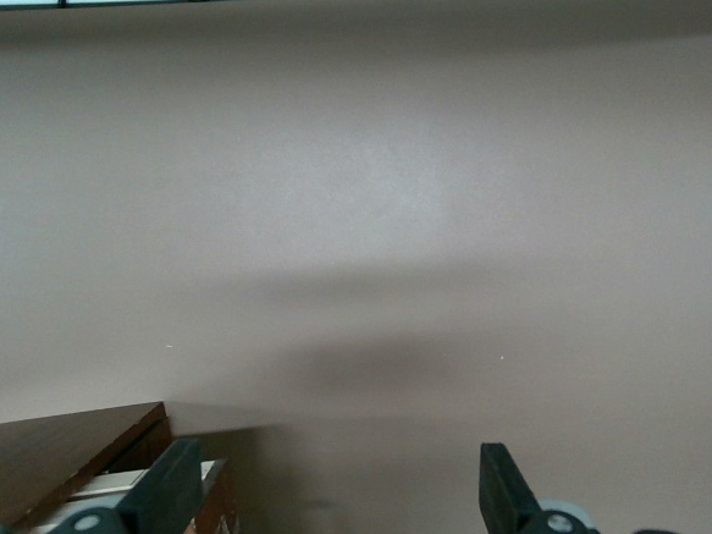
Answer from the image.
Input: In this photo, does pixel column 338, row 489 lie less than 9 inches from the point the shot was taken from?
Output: No
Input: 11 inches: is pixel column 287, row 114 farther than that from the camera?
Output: Yes
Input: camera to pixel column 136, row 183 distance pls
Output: Around 18.1 inches
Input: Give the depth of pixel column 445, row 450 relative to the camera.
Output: Around 18.8 inches
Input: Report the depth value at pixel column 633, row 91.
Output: Around 17.1 inches
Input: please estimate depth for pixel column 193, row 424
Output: Around 19.1 inches
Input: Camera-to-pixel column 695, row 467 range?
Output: Around 18.6 inches
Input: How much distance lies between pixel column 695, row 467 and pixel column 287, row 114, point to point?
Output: Around 21.4 inches
